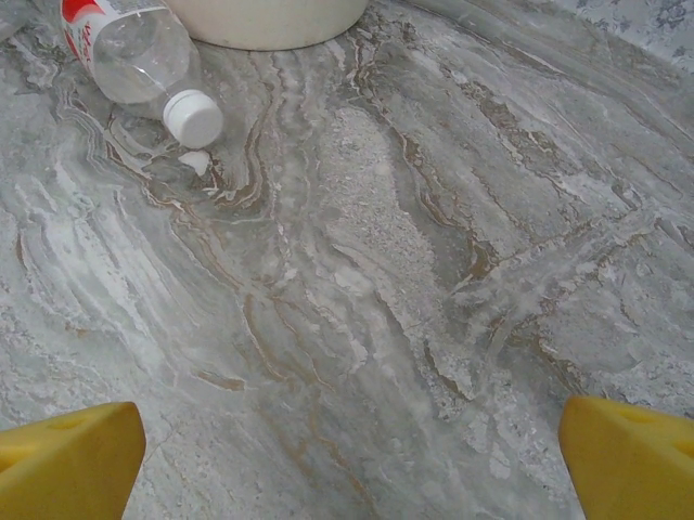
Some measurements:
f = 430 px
Prompt: Would a gripper starting at the left edge of the image have more or less risk of hitting the white cap at (x=193, y=118) than one at the right edge? Format: JSON
Response: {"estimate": "more"}

Prompt: If the robot was trying to centre the white cap at (x=193, y=118), did its aim overshoot to the left? Format: JSON
Response: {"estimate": "no"}

Prompt: Turning the camera which way, right or left, would fail to move the bottle at (x=133, y=46) toward the centre of the frame? Format: JSON
Response: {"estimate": "right"}

Prompt: In a selfie-style mirrored version of this photo, is the bottle at (x=133, y=46) on the right side? Format: JSON
Response: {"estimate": "yes"}

